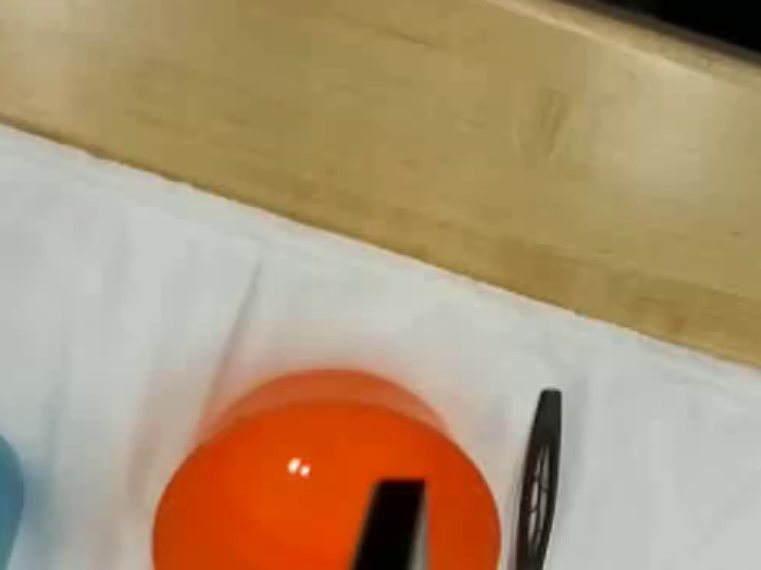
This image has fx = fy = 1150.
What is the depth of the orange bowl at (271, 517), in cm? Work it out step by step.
Physical size ≈ 11.8 cm
Edge pixels: (157, 506), (497, 508)
Size in the image = √((497 − 157)² + (508 − 506)²) = 340 px
Distance = focal length × physical size ÷ size in the image = 1150 × 11.8 ÷ 340 = 39.9 cm
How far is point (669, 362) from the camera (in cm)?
42.5
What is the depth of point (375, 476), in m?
0.410
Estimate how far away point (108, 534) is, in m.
0.431
